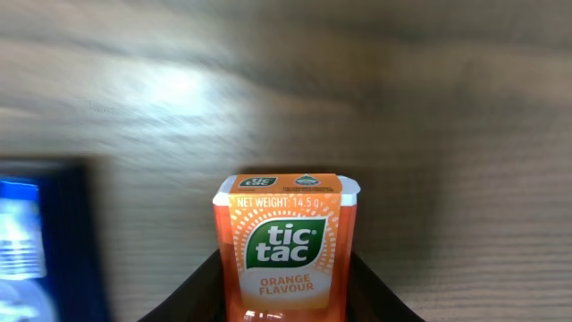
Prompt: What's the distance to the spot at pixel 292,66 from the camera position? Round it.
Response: 4 inches

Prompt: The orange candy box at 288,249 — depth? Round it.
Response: 3 inches

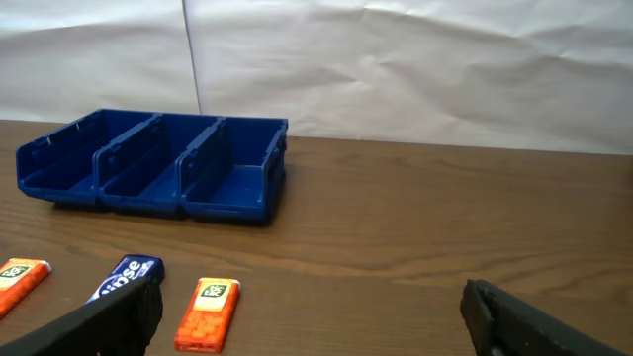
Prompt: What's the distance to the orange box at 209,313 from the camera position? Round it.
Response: 10 inches

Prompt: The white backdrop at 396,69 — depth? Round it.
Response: 22 inches

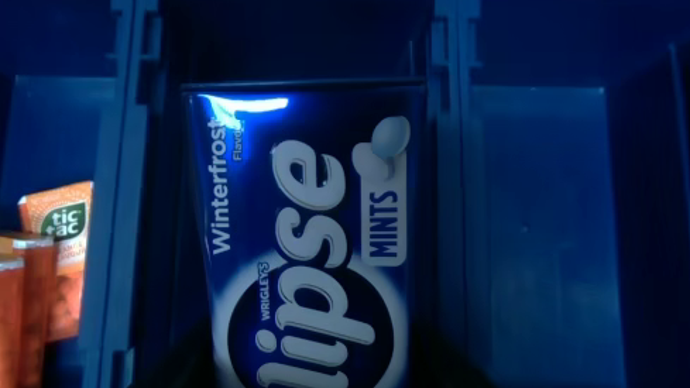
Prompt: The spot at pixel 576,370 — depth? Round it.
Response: 8 inches

